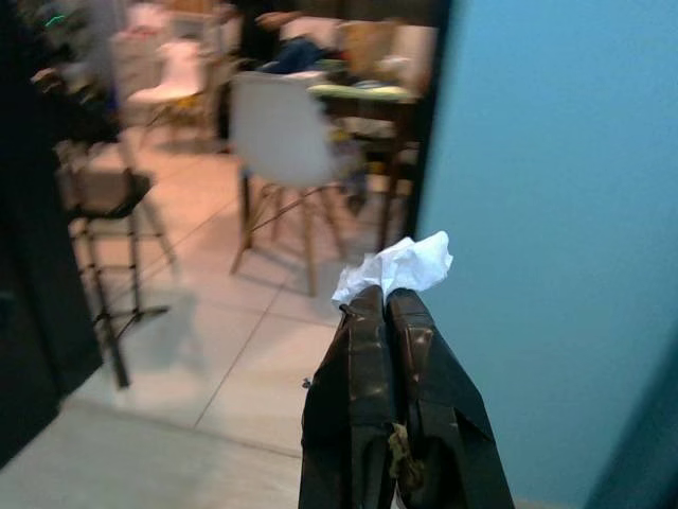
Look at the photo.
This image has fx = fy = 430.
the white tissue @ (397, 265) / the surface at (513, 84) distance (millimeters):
482
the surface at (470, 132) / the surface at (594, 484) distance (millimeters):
673
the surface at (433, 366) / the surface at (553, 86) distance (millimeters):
526
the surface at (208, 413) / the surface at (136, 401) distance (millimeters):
192
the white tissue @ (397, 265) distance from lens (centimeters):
10
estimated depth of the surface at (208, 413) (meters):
1.08
